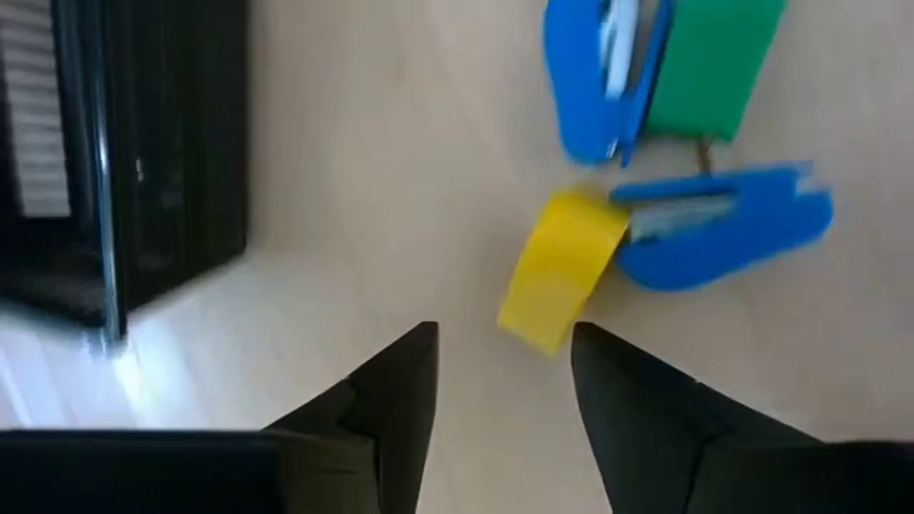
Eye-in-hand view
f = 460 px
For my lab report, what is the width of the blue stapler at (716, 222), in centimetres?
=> The blue stapler at (716, 222): about 2 centimetres.
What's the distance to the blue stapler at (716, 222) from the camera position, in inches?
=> Around 4 inches.
